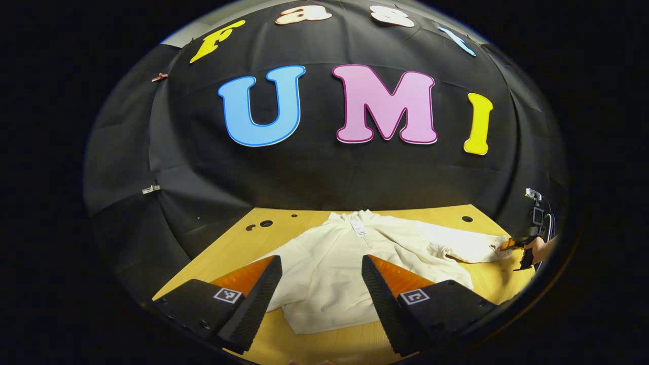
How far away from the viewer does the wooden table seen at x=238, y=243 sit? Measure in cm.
47.3 centimetres
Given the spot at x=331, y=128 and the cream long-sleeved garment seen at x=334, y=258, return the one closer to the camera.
the cream long-sleeved garment seen at x=334, y=258
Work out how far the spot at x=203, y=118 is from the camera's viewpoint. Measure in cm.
47.7 centimetres
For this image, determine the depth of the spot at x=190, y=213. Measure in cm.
60.5 centimetres
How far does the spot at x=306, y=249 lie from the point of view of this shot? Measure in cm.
41.7 centimetres
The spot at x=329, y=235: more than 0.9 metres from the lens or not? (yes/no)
no
